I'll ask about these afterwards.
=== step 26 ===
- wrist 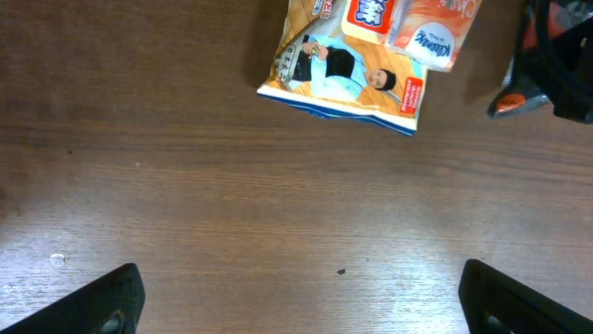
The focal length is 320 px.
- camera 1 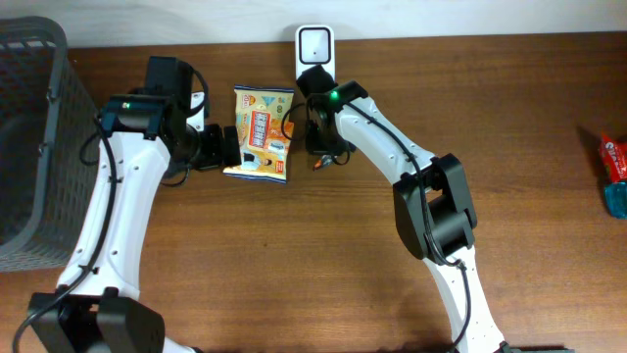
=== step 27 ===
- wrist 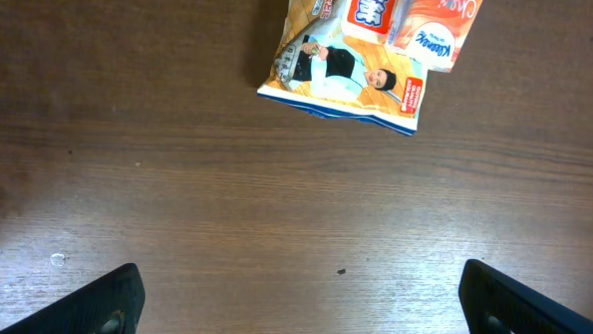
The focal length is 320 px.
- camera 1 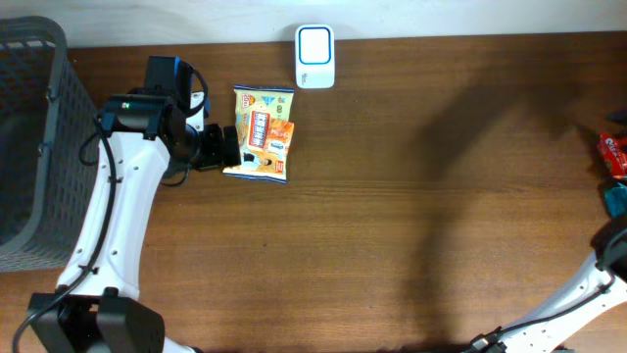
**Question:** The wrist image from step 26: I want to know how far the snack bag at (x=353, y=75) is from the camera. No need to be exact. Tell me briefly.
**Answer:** Depth: 0.23 metres.

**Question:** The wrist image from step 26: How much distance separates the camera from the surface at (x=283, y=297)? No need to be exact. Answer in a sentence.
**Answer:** Its depth is about 0.31 metres.

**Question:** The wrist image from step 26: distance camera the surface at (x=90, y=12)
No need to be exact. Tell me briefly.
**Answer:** Approximately 0.24 metres.

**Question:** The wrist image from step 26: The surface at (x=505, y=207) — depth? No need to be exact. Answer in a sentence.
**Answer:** The depth is 0.32 metres.

